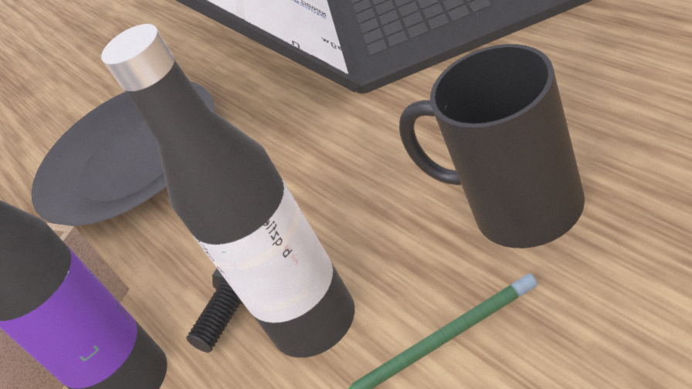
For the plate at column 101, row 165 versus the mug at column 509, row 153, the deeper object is the plate.
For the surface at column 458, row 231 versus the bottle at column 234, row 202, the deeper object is the surface at column 458, row 231.
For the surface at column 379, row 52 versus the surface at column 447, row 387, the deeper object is the surface at column 379, row 52.
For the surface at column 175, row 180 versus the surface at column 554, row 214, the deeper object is the surface at column 554, row 214.
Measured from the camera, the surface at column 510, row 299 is 48.9 cm away.
